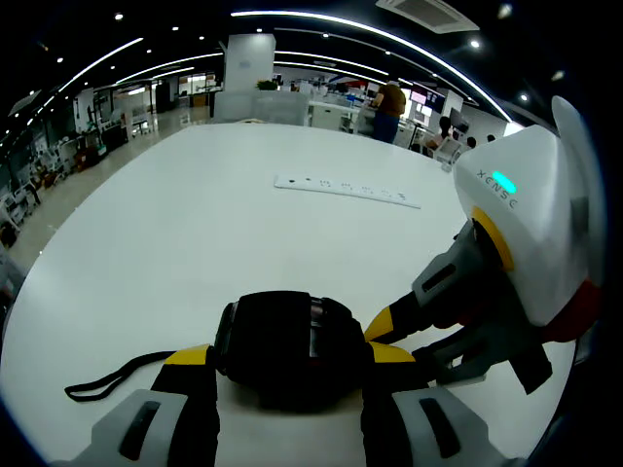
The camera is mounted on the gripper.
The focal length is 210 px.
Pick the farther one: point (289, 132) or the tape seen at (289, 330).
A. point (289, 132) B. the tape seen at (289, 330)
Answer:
A
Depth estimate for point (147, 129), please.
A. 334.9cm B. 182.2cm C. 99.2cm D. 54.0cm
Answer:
A
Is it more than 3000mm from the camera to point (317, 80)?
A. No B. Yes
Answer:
B
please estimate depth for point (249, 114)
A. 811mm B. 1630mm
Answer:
A
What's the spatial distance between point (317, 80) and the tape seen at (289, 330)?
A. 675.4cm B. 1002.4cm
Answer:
A
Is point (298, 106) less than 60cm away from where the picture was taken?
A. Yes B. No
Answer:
B
